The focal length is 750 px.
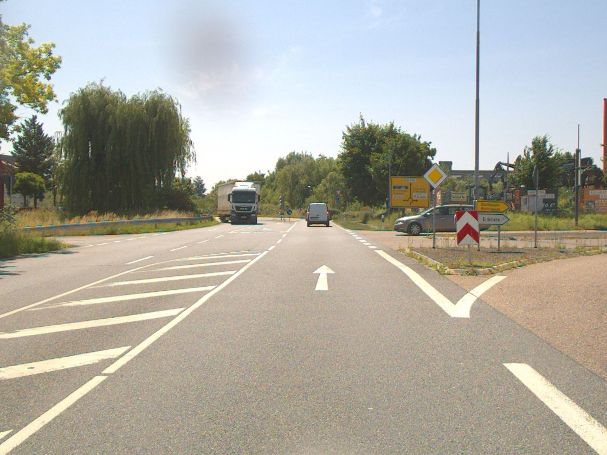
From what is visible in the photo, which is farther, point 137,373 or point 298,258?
point 298,258

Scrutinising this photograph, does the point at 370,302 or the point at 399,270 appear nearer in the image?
the point at 370,302

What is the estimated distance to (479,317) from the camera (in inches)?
408

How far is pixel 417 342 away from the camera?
28.3 ft

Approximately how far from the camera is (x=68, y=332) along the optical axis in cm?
958

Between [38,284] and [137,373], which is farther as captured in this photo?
[38,284]

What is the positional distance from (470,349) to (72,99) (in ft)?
248

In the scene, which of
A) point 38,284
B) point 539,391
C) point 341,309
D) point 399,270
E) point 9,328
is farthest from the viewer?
point 399,270

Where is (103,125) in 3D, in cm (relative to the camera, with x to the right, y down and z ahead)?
(-2068, -1010, 7871)

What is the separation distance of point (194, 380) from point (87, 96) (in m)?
75.8

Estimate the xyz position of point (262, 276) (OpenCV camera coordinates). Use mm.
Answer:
(-897, 1027, 16536)

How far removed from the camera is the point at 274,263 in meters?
19.7

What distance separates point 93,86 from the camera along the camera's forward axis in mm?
80369

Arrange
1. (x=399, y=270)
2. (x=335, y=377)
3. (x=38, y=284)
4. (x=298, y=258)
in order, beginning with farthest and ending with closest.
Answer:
(x=298, y=258), (x=399, y=270), (x=38, y=284), (x=335, y=377)

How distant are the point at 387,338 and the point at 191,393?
313 centimetres

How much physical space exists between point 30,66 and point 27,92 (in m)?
1.69

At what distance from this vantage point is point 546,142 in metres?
52.3

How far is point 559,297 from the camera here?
41.1 feet

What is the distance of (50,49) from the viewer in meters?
28.7

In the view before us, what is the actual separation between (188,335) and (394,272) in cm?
822

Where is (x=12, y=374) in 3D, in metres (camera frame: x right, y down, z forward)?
(-2.74, 1.31, 7.27)

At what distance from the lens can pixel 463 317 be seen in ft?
34.1

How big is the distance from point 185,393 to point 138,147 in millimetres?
72482
